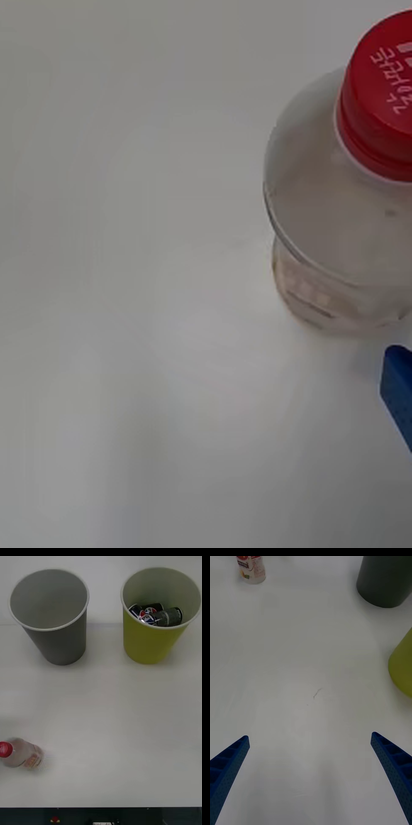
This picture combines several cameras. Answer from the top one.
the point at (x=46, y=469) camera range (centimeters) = 33.9
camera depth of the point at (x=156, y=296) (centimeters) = 34.7
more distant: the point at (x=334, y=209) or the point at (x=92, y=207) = point at (x=92, y=207)
